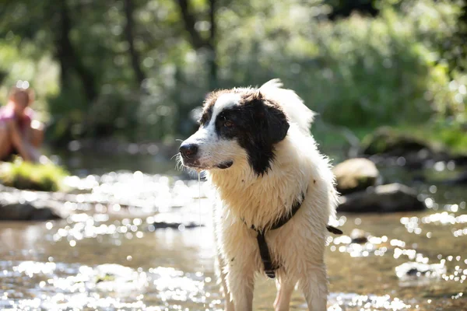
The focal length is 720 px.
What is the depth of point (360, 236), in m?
9.04
